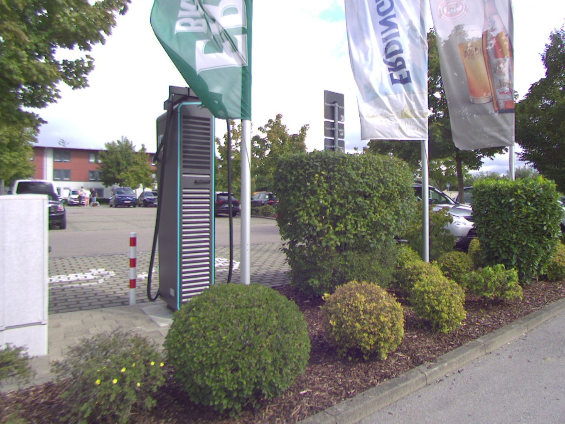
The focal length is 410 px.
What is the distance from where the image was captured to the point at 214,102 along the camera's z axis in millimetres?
3838

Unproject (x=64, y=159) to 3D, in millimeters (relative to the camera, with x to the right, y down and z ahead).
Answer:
(-34216, -8006, 66855)

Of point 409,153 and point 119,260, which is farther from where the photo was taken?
point 409,153

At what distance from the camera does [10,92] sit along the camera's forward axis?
6637 mm

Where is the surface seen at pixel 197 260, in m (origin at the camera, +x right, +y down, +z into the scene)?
(-1.74, 0.95, 8.72)

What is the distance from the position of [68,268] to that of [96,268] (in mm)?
493

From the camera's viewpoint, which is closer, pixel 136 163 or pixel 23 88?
pixel 23 88

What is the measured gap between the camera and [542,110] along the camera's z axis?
31.0 feet

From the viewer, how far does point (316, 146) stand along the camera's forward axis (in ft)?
16.1

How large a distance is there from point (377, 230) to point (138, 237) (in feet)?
9.55

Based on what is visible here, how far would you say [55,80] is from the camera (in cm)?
723

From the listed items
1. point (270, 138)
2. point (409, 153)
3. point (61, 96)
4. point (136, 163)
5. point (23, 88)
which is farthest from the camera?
point (136, 163)

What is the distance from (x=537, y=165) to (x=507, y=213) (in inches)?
227

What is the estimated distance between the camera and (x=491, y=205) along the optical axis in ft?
18.8

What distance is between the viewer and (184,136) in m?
4.39

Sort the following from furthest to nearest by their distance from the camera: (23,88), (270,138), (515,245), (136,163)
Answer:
(136,163) → (270,138) → (23,88) → (515,245)

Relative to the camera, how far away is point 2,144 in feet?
51.8

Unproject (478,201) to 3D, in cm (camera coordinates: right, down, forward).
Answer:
(294, -14, 600)

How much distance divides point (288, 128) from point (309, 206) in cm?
1817

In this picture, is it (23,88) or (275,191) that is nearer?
(275,191)

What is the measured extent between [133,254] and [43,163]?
6996 cm

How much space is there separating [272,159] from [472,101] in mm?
15666

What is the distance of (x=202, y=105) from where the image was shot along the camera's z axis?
4.25 metres
